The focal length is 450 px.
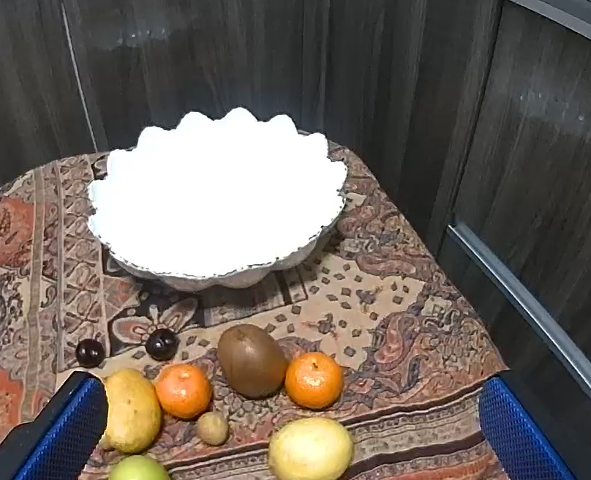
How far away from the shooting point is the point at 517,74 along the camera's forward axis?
421mm

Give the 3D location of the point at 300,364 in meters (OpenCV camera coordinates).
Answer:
(0.004, 0.101, 0.356)

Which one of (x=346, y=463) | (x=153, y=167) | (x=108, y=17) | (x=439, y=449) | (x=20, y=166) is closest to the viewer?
(x=346, y=463)

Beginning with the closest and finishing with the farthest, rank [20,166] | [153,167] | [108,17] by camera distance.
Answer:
1. [153,167]
2. [108,17]
3. [20,166]

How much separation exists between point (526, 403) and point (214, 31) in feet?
2.395

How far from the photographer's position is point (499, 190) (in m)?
0.510

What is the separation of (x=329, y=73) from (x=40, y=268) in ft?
1.995

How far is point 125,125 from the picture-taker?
722 millimetres

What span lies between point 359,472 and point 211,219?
324 millimetres

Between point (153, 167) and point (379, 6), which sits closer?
point (153, 167)

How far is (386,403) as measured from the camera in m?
0.360

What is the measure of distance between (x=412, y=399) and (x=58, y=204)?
1.619 ft

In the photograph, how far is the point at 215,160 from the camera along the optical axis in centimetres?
57.1

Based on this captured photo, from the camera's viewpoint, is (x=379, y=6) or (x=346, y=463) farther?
(x=379, y=6)

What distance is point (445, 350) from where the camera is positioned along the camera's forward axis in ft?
1.310

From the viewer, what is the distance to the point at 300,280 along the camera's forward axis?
46.2 centimetres

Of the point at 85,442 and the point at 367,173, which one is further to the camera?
the point at 367,173

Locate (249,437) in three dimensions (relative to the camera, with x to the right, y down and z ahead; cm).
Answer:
(-3.8, 16.1, 34.1)

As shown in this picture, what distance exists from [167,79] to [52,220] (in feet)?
1.050

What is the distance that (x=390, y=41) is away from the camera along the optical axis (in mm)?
602

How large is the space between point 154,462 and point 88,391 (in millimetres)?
239

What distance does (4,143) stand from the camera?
63.3 cm

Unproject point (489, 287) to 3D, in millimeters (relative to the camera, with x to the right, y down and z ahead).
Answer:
(265, 64, 574)
